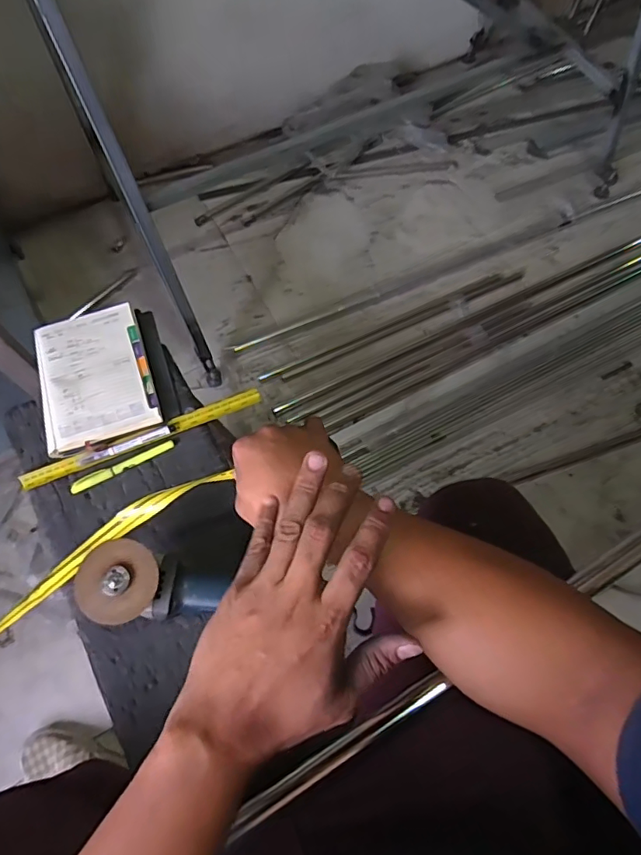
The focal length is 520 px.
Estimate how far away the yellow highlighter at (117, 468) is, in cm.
70.5
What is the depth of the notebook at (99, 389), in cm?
74.8
